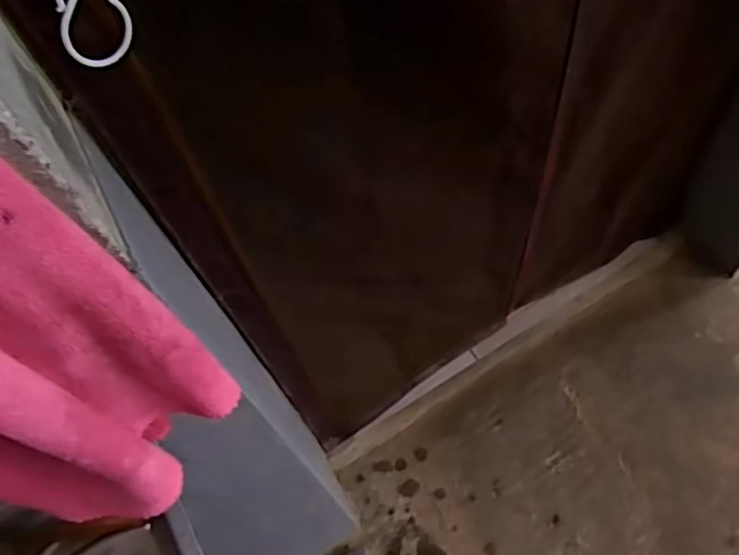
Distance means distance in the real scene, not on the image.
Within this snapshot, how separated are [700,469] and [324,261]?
94.4 centimetres

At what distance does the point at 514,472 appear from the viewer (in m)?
1.27

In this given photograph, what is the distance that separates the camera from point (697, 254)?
4.581 feet

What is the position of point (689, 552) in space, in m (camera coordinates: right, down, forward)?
(0.600, 0.514, 1.193)

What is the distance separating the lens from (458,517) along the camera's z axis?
1.25 meters

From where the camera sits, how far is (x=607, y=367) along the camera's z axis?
1.39 meters

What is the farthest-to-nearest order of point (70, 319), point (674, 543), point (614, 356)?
point (614, 356) > point (674, 543) > point (70, 319)

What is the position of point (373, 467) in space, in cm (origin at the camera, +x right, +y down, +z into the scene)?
(0.8, 38.6, 131.0)

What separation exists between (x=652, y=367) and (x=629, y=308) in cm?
13.7

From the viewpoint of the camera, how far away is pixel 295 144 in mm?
603

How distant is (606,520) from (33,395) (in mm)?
1235

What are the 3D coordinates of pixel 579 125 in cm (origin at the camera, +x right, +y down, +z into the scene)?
(27.8, -20.0, 82.3)

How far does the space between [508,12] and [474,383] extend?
2.983 ft

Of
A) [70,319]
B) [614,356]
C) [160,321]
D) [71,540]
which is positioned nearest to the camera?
[70,319]

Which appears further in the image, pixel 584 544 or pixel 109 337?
pixel 584 544

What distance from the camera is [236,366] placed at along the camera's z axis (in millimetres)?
813

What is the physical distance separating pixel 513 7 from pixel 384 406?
89.8 centimetres

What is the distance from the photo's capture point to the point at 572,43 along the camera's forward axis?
67.8 centimetres

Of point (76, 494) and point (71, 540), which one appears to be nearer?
point (76, 494)

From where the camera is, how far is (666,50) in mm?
886

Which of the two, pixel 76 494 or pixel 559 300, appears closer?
pixel 76 494

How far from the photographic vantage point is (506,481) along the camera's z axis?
126.7cm

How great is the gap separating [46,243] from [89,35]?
26.2 cm
